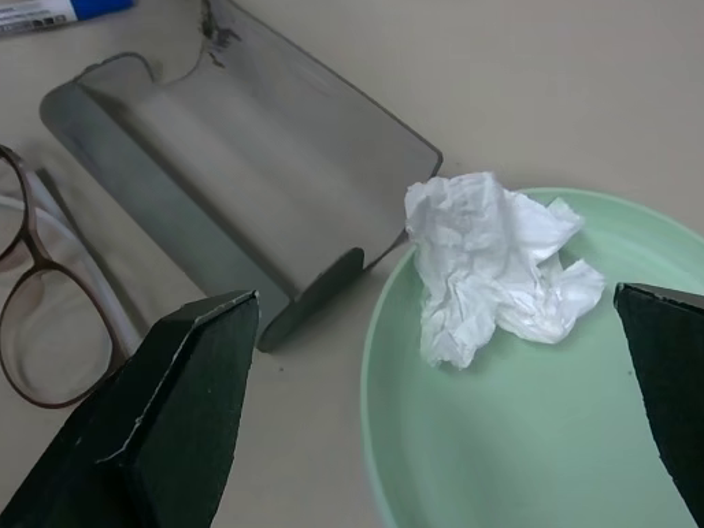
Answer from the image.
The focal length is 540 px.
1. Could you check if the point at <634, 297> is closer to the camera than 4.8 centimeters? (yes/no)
no
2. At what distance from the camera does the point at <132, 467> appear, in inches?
2.2 inches
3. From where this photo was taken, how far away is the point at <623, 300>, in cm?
9.0 centimeters
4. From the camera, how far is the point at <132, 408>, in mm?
60 millimeters
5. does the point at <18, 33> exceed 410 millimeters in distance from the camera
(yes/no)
no
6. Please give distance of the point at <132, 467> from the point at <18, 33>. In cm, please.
24.7 centimeters
